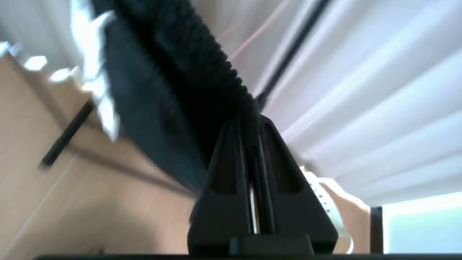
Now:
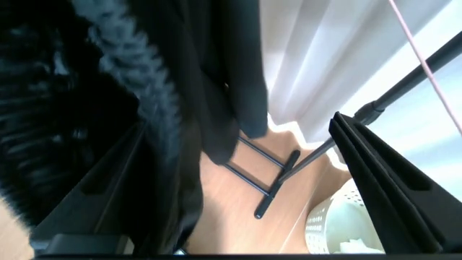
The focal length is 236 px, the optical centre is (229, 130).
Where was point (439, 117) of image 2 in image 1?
[314, 102]
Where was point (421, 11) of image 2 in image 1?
[281, 24]
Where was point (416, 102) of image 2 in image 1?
[297, 93]
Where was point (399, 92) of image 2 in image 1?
[273, 83]
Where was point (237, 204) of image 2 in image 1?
[170, 217]
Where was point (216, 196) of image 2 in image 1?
[146, 215]
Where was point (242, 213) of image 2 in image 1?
[176, 225]
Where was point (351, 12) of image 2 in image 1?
[235, 26]
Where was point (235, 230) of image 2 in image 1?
[173, 243]
